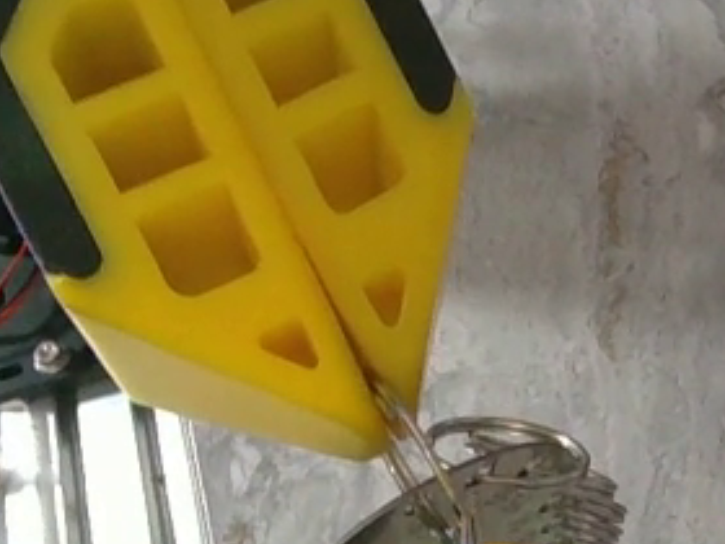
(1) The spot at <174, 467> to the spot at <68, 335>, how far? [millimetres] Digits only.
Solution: 75
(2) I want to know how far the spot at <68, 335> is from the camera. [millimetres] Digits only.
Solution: 428
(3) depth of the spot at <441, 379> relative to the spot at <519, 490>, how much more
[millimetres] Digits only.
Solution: 279
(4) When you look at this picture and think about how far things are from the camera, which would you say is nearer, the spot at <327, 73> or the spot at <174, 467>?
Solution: spot at <327, 73>
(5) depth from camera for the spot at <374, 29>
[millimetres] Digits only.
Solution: 118
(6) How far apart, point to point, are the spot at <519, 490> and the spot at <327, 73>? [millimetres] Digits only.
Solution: 56
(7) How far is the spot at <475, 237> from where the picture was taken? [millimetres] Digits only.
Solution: 437
